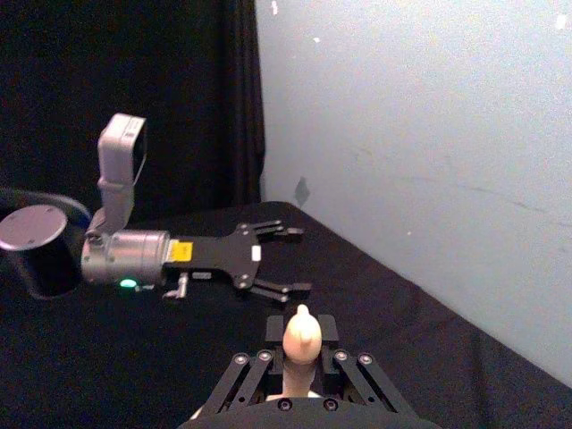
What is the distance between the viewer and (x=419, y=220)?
20.71 inches

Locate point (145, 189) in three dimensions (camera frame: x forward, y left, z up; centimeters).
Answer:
(90.4, 35.7, 6.4)

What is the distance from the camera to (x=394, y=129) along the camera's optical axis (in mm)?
541

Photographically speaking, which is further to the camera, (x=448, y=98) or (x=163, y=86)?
(x=163, y=86)

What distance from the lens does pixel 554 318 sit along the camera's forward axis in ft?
1.25

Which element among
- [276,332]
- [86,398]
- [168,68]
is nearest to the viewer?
[276,332]

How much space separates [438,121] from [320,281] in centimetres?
28.9

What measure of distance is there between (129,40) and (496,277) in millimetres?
856

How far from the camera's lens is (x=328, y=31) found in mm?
638

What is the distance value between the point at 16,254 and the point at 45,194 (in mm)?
84

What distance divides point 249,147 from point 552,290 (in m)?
0.74

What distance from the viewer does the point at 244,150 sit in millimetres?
950

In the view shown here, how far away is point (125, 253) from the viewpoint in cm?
33.6

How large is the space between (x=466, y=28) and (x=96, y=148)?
78.4 centimetres

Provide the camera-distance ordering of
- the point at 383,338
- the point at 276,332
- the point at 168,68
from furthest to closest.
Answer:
the point at 168,68 > the point at 383,338 > the point at 276,332

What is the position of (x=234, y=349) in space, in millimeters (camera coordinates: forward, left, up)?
(426, 60, -164)

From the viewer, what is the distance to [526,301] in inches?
15.89

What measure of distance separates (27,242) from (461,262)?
1.628 ft

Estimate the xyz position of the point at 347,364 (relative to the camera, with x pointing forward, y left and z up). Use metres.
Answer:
(0.129, -0.023, -0.055)

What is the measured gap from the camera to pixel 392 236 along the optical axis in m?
0.58

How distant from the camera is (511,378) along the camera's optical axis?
1.240 ft

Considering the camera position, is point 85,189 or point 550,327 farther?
point 85,189
